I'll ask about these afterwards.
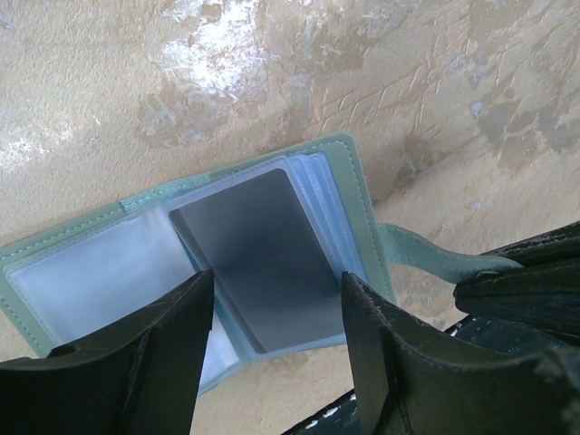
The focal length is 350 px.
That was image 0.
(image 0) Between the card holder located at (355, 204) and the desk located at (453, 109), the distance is 9 centimeters.
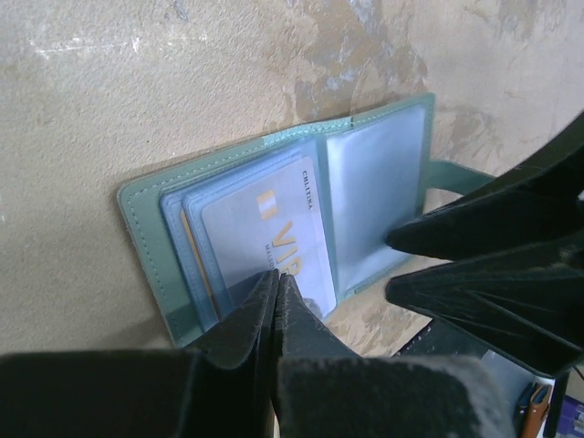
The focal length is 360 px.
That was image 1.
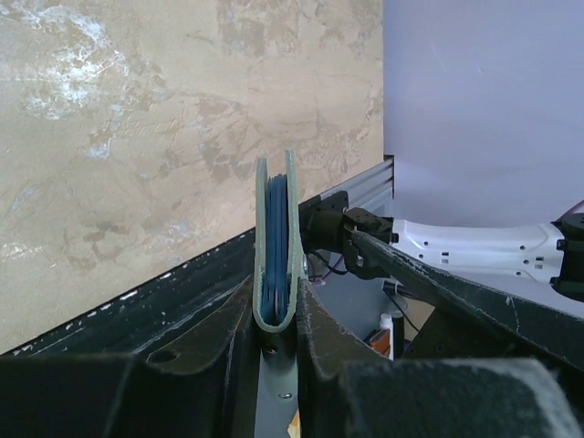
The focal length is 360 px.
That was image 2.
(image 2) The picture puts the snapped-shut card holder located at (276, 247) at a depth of 12 centimeters.
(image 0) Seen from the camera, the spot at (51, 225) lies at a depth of 14 centimeters.
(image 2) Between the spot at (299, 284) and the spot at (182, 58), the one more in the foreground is the spot at (299, 284).
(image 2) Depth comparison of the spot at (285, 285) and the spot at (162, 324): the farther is the spot at (162, 324).
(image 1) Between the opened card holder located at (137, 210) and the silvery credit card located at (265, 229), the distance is 5 centimeters.
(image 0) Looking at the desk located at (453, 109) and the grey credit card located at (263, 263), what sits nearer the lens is the grey credit card.
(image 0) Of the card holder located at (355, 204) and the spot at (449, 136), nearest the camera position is the card holder located at (355, 204).
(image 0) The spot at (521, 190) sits 21 centimeters from the camera.
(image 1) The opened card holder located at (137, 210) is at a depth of 11 centimeters.
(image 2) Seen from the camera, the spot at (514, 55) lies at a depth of 57 centimeters.
